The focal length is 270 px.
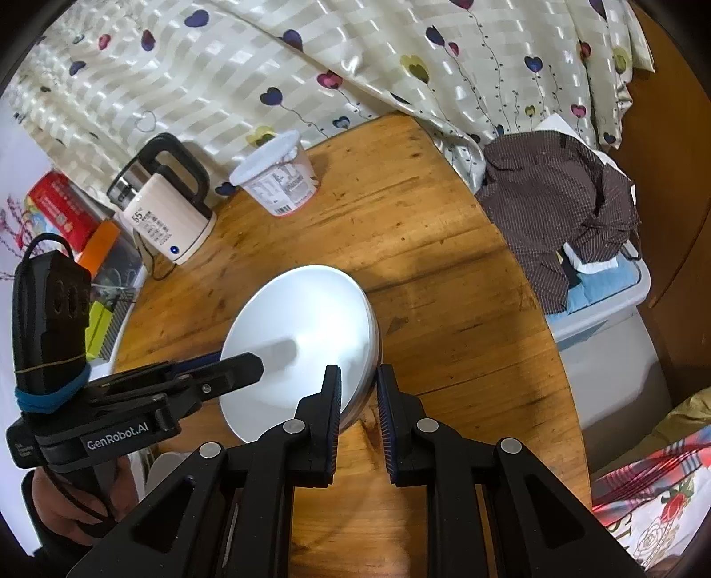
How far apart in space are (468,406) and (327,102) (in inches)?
23.24

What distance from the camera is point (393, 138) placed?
0.38m

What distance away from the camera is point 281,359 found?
186mm

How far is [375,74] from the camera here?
353 millimetres

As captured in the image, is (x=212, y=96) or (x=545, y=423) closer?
(x=545, y=423)

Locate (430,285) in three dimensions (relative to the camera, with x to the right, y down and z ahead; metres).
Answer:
(0.060, -0.013, 0.211)

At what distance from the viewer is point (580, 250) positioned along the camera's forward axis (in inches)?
15.67

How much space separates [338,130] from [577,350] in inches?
37.71

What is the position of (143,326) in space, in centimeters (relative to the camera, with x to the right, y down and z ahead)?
(-44.5, 5.2, 44.9)

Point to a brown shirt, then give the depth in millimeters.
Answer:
(565, 209), 379 millimeters

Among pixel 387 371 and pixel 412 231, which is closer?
pixel 387 371

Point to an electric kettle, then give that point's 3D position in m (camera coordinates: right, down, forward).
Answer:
(165, 209), at (-0.362, -0.176, 0.407)

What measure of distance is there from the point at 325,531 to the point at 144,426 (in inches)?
5.62

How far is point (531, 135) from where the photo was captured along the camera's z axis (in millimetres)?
402

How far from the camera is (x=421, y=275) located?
0.22m

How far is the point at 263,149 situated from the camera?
34.6 cm

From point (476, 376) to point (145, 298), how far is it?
698mm

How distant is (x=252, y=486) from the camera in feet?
0.17

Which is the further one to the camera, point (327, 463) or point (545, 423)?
point (545, 423)
